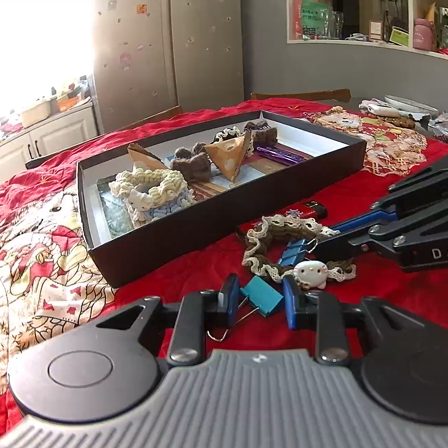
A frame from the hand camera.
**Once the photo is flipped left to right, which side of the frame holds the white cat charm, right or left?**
left

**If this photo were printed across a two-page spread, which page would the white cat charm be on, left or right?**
right

